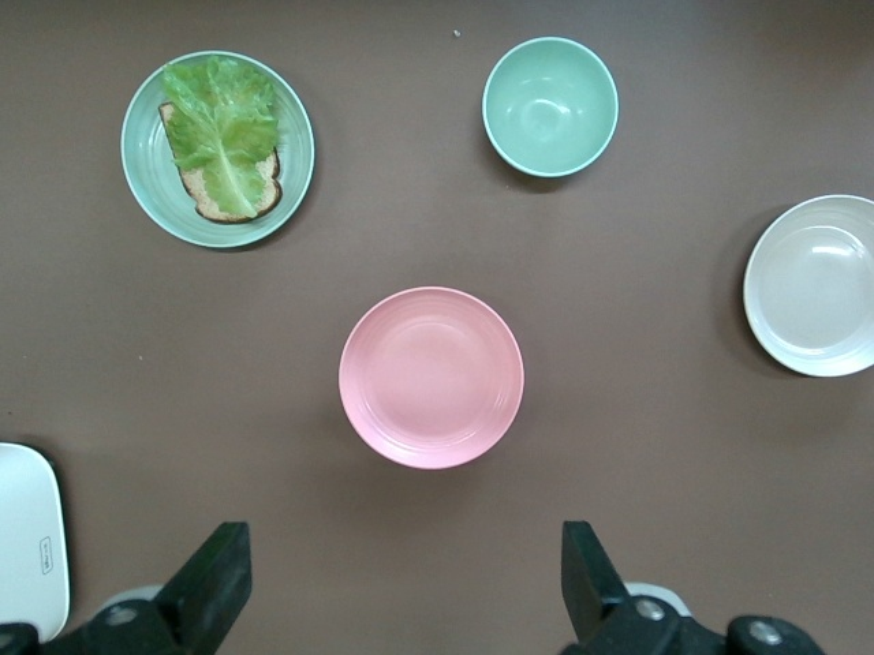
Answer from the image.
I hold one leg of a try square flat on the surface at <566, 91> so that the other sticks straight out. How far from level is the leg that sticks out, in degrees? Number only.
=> 73
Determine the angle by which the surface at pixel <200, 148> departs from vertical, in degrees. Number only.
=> 83
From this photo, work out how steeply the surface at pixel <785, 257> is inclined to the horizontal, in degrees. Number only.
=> 9
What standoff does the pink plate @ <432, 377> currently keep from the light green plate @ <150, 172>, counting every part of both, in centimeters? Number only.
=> 13
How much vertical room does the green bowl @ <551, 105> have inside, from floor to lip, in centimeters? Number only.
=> 3
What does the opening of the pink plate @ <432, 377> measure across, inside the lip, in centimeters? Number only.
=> 18
